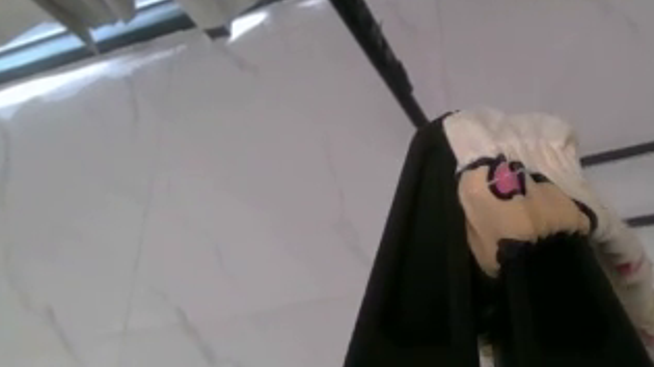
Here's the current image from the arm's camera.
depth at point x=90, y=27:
200.7 centimeters
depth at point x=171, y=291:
159.3 centimeters
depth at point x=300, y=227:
152.7 centimeters
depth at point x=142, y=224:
172.2 centimeters
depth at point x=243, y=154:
169.7 centimeters
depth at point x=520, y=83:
145.6 centimeters
